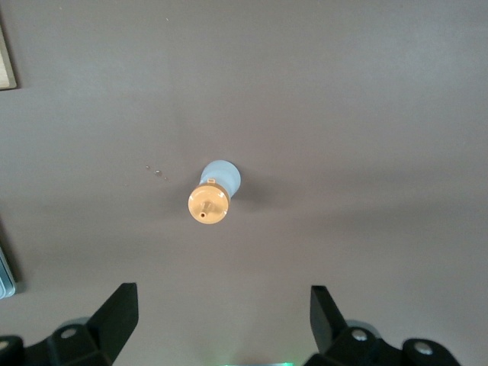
Input: Is the orange cap located at [208, 205] positioned to the left or right of the gripper in this frame?
Output: Left
Input: how much further does the gripper need to advance to be level with the orange cap located at [208, 205]
Output: 9 in
